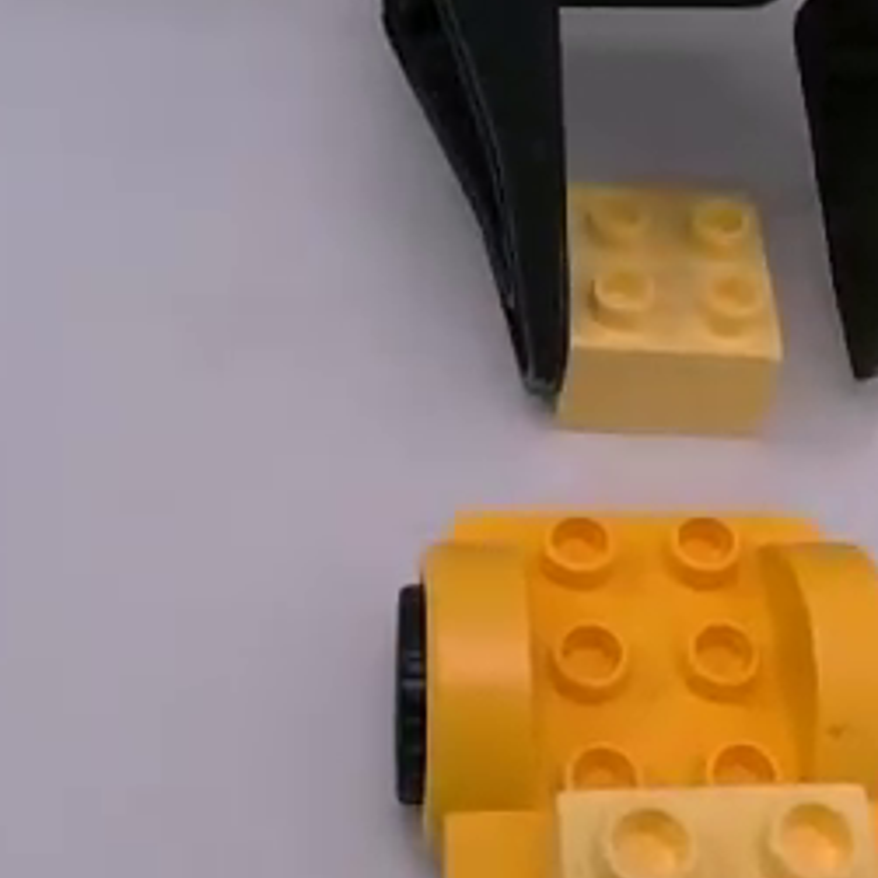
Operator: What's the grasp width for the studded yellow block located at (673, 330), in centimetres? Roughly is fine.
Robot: ~3 cm
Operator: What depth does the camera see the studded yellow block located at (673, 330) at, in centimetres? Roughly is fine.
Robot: ~20 cm
